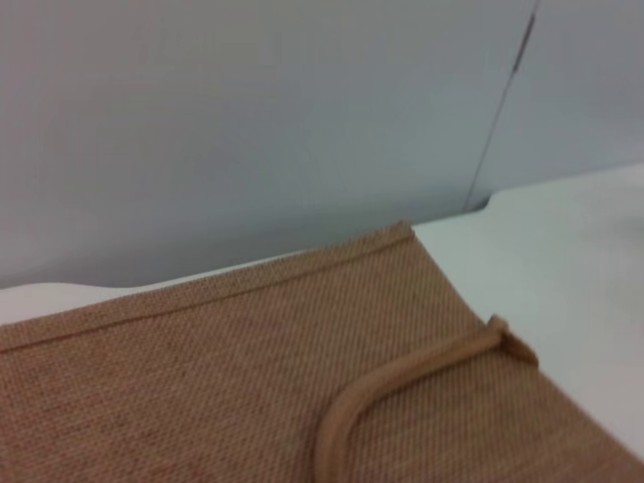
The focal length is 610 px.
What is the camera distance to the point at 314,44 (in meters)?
0.381

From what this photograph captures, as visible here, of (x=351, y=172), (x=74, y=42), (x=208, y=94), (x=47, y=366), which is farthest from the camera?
(x=351, y=172)

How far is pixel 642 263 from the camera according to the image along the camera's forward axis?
0.497 meters

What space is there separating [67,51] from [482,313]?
28.5 cm

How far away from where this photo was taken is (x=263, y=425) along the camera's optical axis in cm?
26.8

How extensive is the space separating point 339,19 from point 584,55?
0.890ft

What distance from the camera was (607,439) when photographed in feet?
0.995

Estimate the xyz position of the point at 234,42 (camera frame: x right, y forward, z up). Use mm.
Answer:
(-46, 351, 115)

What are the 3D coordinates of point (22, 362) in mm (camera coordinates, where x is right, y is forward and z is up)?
(-125, 266, -51)

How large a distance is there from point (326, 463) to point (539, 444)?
0.109 m

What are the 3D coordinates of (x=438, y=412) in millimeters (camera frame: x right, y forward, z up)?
(59, 296, -81)

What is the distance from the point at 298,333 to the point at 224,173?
0.426ft

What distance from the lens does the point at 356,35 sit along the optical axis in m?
0.394

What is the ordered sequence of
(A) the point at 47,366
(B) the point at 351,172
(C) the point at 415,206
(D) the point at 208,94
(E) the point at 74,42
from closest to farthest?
(A) the point at 47,366
(E) the point at 74,42
(D) the point at 208,94
(B) the point at 351,172
(C) the point at 415,206

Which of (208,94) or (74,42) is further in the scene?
(208,94)

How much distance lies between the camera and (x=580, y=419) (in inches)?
12.24

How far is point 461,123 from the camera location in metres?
0.496

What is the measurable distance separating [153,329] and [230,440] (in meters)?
0.070

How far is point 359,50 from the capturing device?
1.320ft

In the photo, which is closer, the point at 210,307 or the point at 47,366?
the point at 47,366

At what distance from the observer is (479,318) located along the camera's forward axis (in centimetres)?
35.9

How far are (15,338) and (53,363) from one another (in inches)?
0.81

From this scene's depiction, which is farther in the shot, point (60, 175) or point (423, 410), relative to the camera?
point (60, 175)
